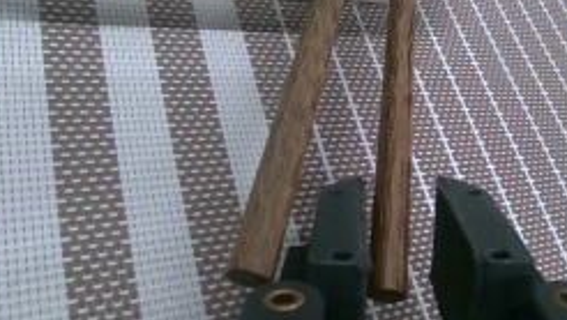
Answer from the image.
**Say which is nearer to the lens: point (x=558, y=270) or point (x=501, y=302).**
Point (x=501, y=302)

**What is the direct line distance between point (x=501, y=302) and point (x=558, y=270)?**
~7.4 centimeters

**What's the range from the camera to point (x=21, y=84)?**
~11.0 centimeters

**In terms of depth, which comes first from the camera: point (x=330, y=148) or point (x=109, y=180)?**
Point (x=109, y=180)

